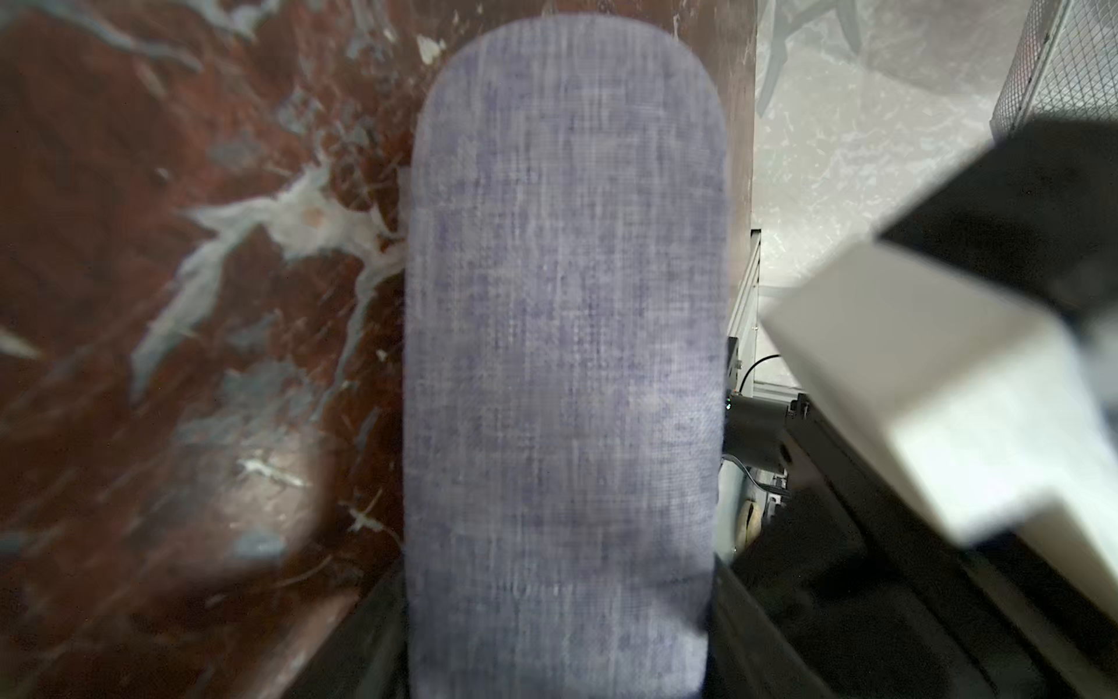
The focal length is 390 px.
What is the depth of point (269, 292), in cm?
6.6
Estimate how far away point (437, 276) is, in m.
0.073
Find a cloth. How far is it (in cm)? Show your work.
Position in the image: (565, 328)
Edges: (404, 354), (725, 362)
Span in the image = sqrt((725 - 404)^2 + (362 - 354)^2) = 321 px
True span ≈ 6.2 cm
Depth = focal length * true span / span in the image = 390 * 6.2 / 321 = 7.5 cm
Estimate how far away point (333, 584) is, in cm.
8.1
